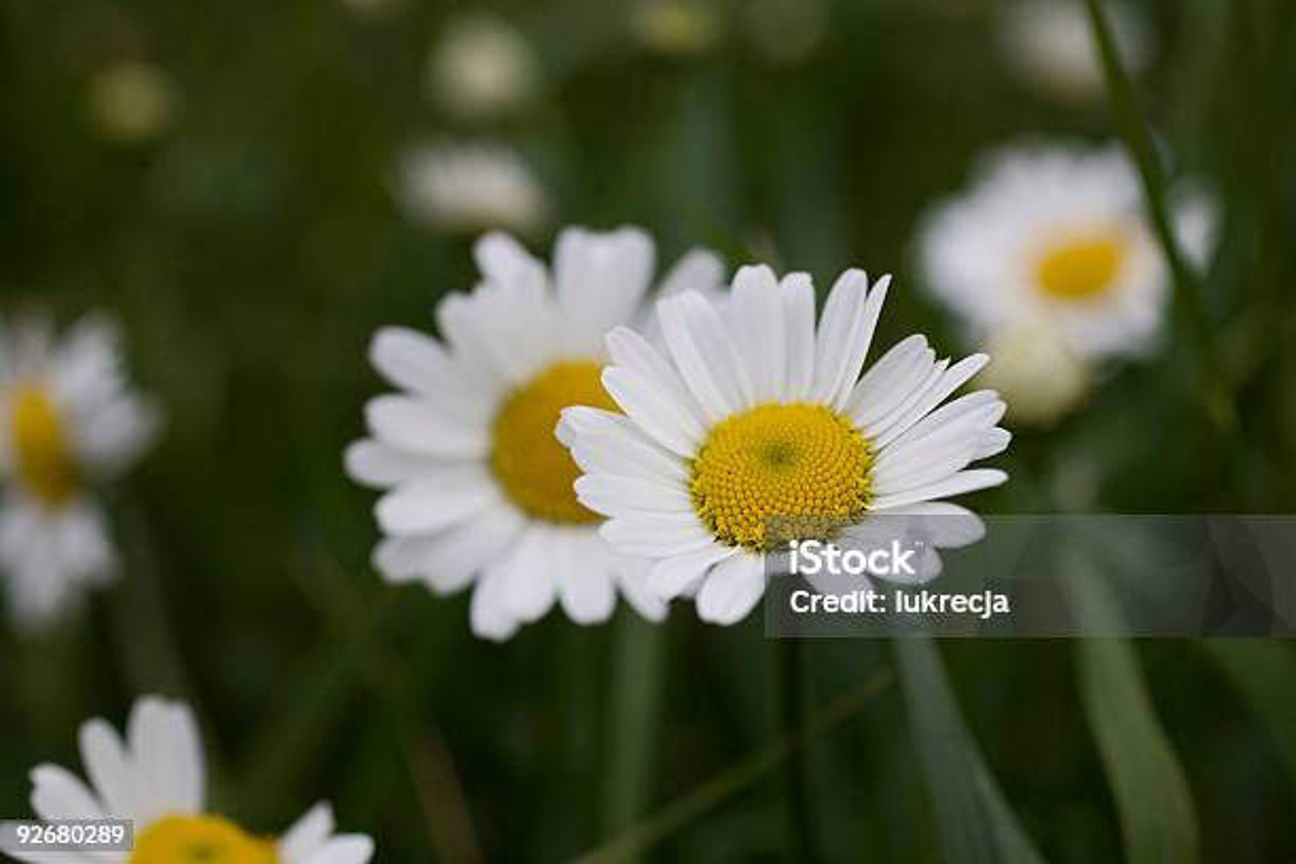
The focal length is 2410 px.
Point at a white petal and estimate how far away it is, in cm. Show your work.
Pixel: (943, 488)
Edges: (871, 507), (1006, 475)
Apparent size = sqrt((1006 - 871)^2 + (507 - 475)^2) = 139 px
Physical size ≈ 1.3 cm
Distance = focal length * physical size / apparent size = 2410 * 1.3 / 139 = 22.5 cm
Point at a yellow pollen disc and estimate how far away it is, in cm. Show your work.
Pixel: (780, 475)
Edges: (693, 494), (871, 456)
Apparent size = sqrt((871 - 693)^2 + (494 - 456)^2) = 182 px
Physical size ≈ 1.8 cm
Distance = focal length * physical size / apparent size = 2410 * 1.8 / 182 = 23.8 cm
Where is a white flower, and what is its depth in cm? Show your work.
Pixel: (769, 433)
Edges: (579, 479), (994, 394)
Apparent size = sqrt((994 - 579)^2 + (479 - 394)^2) = 424 px
Physical size ≈ 4.3 cm
Distance = focal length * physical size / apparent size = 2410 * 4.3 / 424 = 24.4 cm
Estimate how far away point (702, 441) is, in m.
0.251
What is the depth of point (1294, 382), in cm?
35.7
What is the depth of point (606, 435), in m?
0.240
